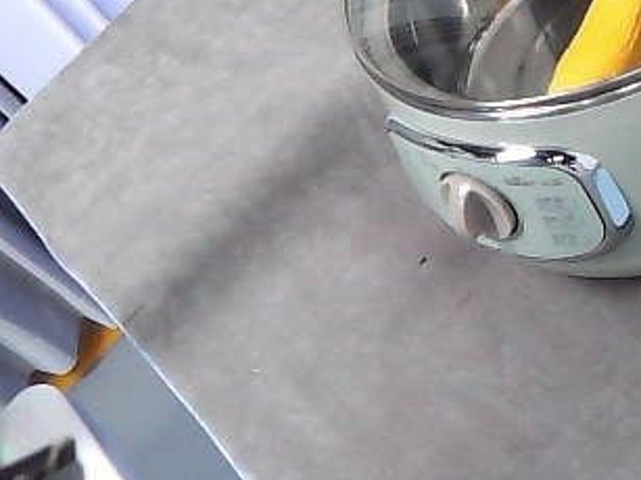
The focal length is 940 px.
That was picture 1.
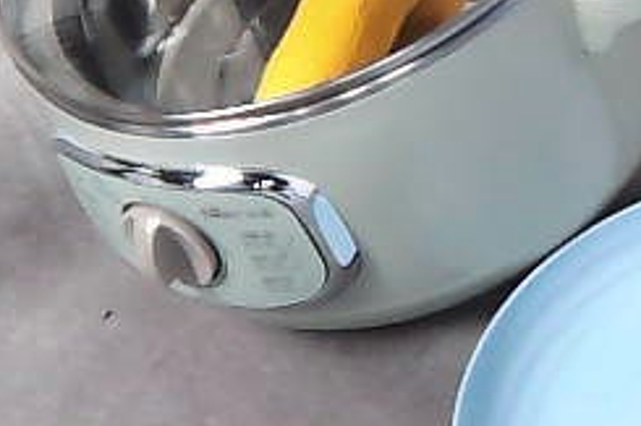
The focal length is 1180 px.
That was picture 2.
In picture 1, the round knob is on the right.
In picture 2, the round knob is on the left.
